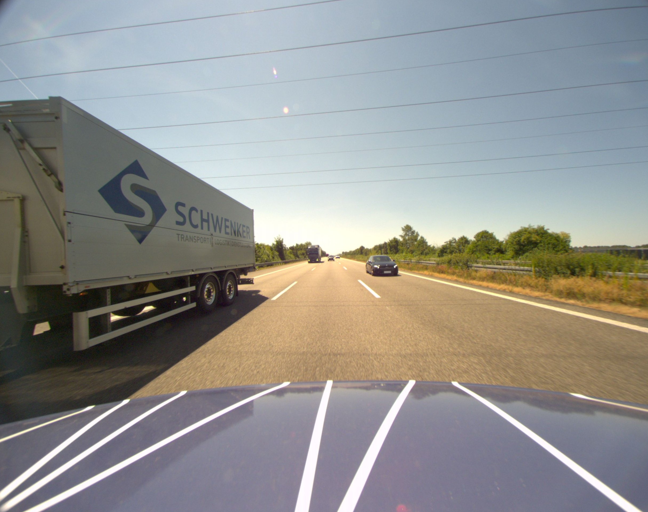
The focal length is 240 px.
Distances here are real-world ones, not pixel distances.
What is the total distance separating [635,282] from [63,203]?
11802mm

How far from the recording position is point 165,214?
491 cm

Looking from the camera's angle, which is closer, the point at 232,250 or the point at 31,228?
the point at 31,228

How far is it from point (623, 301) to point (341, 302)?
295 inches

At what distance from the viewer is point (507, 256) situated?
3794 cm

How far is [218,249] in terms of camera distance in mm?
7129

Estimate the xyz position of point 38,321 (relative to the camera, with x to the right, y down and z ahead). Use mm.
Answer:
(-4093, 939, 3583)

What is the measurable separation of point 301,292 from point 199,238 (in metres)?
5.88

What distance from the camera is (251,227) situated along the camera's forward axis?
10008mm

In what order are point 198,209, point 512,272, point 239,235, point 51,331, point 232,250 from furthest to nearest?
point 512,272, point 239,235, point 232,250, point 198,209, point 51,331

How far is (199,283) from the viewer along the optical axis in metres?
6.28

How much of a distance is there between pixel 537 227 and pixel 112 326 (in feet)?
164

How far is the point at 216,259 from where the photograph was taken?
694 centimetres

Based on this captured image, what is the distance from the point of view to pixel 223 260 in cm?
739

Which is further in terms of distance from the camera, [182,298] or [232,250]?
[232,250]

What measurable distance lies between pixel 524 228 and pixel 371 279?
119ft

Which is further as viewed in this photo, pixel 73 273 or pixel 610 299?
pixel 610 299

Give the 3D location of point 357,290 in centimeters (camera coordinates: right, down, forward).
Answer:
(153, 159, 1098)

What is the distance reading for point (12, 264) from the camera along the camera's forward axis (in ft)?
9.88

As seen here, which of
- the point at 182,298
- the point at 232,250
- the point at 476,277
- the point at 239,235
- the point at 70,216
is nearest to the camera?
the point at 70,216

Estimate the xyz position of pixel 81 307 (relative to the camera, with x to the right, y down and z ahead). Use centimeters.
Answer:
(-375, 80, 385)

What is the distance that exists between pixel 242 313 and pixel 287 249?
202 feet

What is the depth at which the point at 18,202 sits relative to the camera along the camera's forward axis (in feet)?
11.0
